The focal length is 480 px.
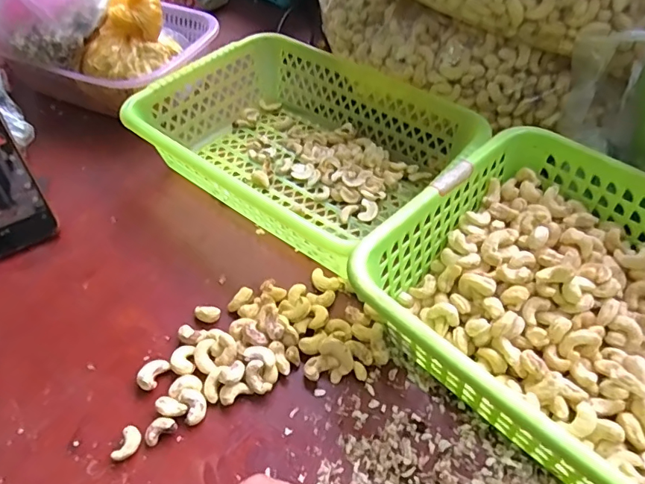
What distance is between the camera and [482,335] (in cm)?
37.9

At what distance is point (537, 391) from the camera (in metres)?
0.35

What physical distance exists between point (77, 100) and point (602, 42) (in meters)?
0.62

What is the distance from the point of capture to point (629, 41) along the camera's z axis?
441mm

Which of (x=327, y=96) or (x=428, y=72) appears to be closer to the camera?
(x=428, y=72)

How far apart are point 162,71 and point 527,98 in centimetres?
40.9

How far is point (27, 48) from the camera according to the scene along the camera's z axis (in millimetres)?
566

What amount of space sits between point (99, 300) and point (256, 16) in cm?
65.3

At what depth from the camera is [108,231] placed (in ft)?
1.63

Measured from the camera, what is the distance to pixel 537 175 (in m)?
0.46

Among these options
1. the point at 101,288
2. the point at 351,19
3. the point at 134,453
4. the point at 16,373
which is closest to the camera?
the point at 134,453

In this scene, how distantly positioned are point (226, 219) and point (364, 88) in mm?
221

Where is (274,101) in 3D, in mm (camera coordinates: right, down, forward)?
(-64, -186, 640)

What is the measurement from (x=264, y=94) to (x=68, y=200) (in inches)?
10.90

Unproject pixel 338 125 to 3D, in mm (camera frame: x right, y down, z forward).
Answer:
(20, -145, 601)

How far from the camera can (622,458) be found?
327 mm

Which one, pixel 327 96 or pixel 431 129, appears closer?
pixel 431 129

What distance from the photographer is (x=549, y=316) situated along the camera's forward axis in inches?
14.99

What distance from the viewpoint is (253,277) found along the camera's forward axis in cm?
46.5

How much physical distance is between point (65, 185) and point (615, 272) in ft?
1.84

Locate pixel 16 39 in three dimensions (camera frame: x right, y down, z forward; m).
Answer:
(-0.354, -0.235, 0.560)

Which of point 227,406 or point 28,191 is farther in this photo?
point 28,191

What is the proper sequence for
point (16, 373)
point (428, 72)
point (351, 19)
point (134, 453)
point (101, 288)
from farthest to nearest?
point (351, 19), point (428, 72), point (101, 288), point (16, 373), point (134, 453)
